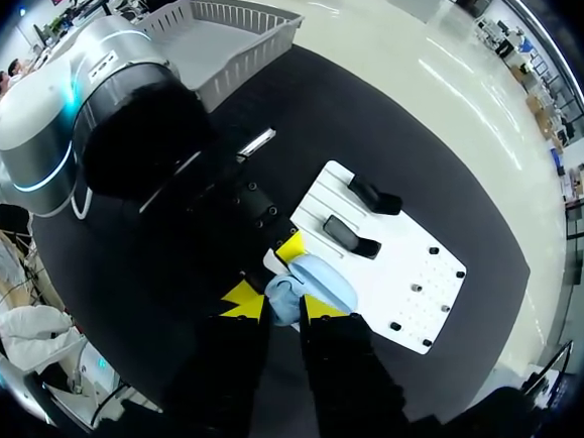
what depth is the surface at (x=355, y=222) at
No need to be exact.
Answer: roughly 26 centimetres
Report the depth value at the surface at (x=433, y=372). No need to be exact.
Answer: roughly 23 centimetres
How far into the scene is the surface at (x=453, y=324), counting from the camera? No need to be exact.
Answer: roughly 25 centimetres
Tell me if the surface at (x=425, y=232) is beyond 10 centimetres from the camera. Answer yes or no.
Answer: yes
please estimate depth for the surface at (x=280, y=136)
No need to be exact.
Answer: roughly 27 centimetres
